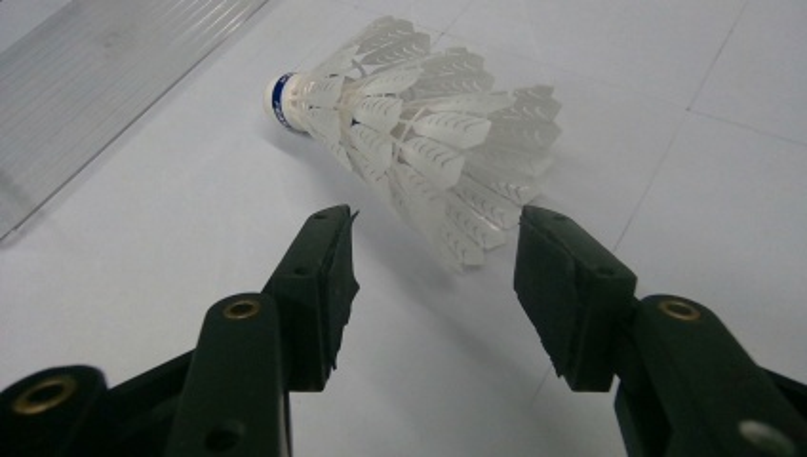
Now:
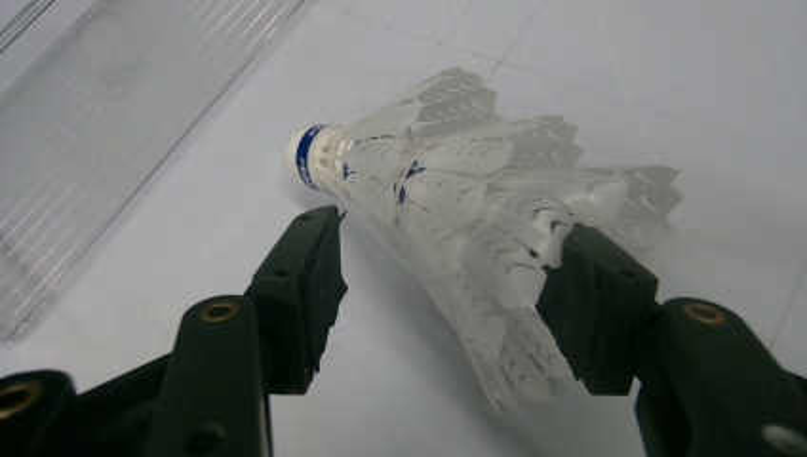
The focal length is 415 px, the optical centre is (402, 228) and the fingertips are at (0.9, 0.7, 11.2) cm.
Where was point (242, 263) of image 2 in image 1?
[219, 180]
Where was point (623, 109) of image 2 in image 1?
[534, 66]
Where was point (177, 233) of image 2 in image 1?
[162, 159]
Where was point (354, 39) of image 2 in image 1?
[327, 14]
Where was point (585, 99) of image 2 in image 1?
[506, 59]
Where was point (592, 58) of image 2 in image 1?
[515, 31]
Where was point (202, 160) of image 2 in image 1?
[188, 105]
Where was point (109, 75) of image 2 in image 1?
[107, 38]
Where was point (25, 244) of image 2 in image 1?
[18, 170]
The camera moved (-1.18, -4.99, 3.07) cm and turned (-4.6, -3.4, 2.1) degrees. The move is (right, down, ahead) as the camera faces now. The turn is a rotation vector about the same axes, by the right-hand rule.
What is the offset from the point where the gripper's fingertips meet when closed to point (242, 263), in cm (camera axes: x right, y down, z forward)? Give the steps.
Same point in image 1: (219, 180)
Lens distortion: small
Without the rotation = (219, 180) rotated by (4.6, 3.4, -2.1) degrees = (244, 154)
Shift in y = 154 − 263 = -109 px
Pixels from centre = 154 − 228 = -74 px
Depth = (focal length × move down − pixels from centre × move ahead) / shift = (415 × (-4.99) − (-74) × 3.07) / (-109) = (-2070.85 − (-227.18)) / (-109) = -1843.67 / (-109) = 16.9 cm
Right of the camera = (x − centre x) × depth / focal length = (242 − 402) × 16.9 / 415 = -6.5 cm
Down from the camera = (y − centre y) × depth / focal length = (263 − 228) × 16.9 / 415 = 1.4 cm
From the fingertips = (right, down, depth) − fingertips = (-6.5, 1.4, 16.9) − (0.9, 0.7, 11.2) = (-7.4, 0.7, 5.7) cm
Between the fingers? no
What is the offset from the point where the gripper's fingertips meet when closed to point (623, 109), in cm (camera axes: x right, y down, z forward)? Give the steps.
Same point in image 1: (534, 66)
Lens distortion: small
Without the rotation = (534, 66) rotated by (4.6, 3.4, -2.1) degrees = (560, 17)
Shift in y = 17 − 109 = -92 px
Pixels from centre = 17 − 228 = -211 px
Depth = (focal length × move down − pixels from centre × move ahead) / shift = (415 × (-4.99) − (-211) × 3.07) / (-92) = (-2070.85 − (-647.77)) / (-92) = -1423.08 / (-92) = 15.5 cm
Right of the camera = (x − centre x) × depth / focal length = (623 − 402) × 15.5 / 415 = 8.3 cm
Down from the camera = (y − centre y) × depth / focal length = (109 − 228) × 15.5 / 415 = -4.4 cm
From the fingertips = (right, down, depth) − fingertips = (8.3, -4.4, 15.5) − (0.9, 0.7, 11.2) = (7.4, -5.1, 4.3) cm
Between the fingers? no
